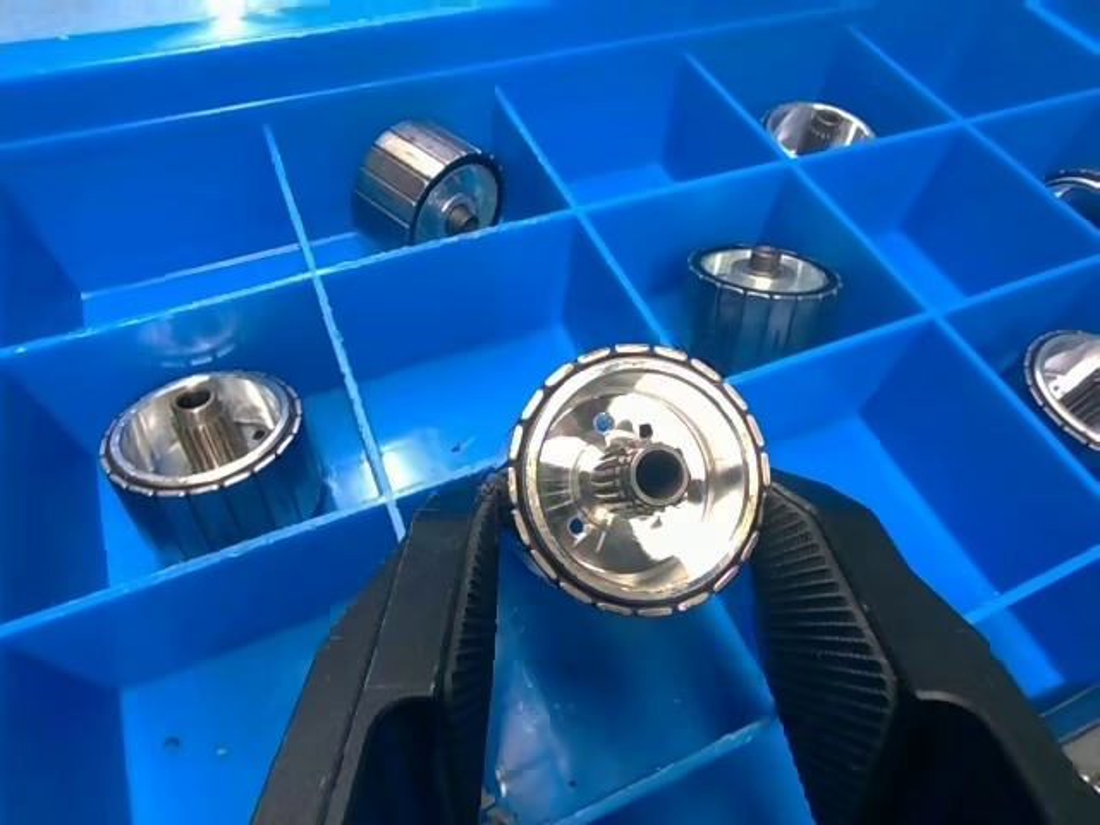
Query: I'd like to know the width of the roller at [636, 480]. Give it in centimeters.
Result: Approximately 3.4 centimeters.
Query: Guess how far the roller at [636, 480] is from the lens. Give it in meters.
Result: Approximately 0.091 meters.
